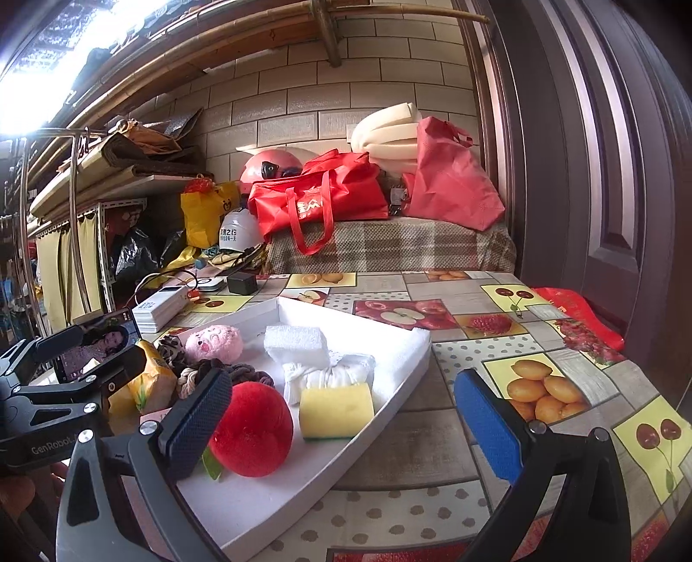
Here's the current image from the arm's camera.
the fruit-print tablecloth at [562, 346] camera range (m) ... 0.272
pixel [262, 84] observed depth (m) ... 0.884
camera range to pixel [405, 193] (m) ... 0.812
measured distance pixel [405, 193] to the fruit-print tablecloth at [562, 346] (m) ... 0.678
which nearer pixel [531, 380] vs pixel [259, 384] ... pixel [259, 384]
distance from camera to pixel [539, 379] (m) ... 0.228
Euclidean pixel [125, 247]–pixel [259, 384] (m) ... 1.074
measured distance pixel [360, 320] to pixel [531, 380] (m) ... 0.210
